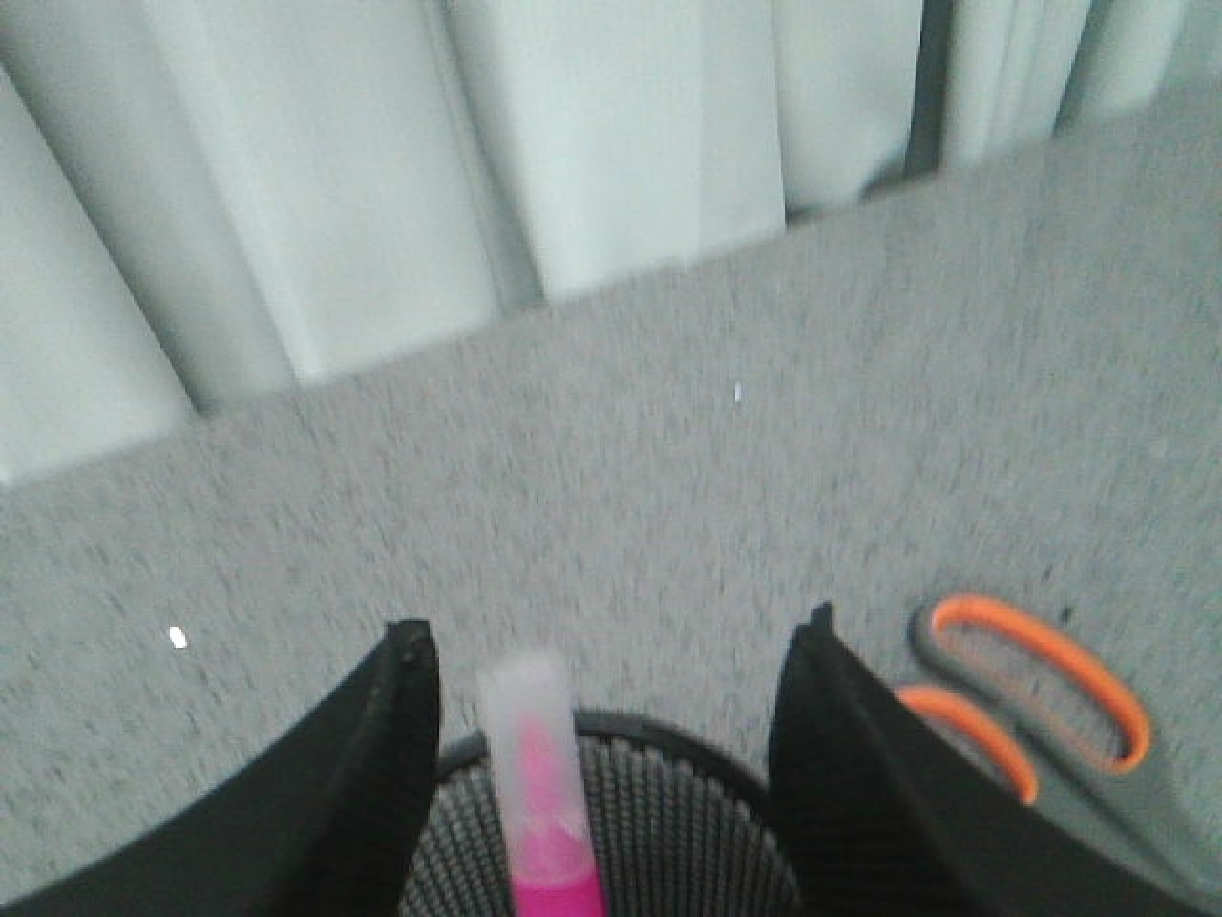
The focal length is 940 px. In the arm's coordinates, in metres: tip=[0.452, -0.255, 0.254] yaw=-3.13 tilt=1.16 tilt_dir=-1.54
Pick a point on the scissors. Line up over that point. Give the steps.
Scissors: at (1114, 801)
Going straight down, the gripper lands at: (616, 883)
Offset right in the picture ≈ 0.126 m
Offset up in the picture ≈ 0.046 m
Picture right, in the arm's axes = (cos(yaw), sin(yaw)) = (cos(-3.13), sin(-3.13)) = (-1.000, -0.012)
Picture up, in the arm's axes = (-sin(yaw), cos(yaw)) = (0.012, -1.000)
Move = offset right × picture right + offset up × picture up = 0.126 × (-1.000, -0.012) + 0.046 × (0.012, -1.000) = (-0.125, -0.048) m
New position = tip + move = (0.452, -0.255) + (-0.125, -0.048) = (0.327, -0.303) m
Distance to move = √((-0.125)² + (-0.048)²) = 0.134 m
Lined up before the move (within 0.02 m)? 0.134 ≥ 0.02, so no
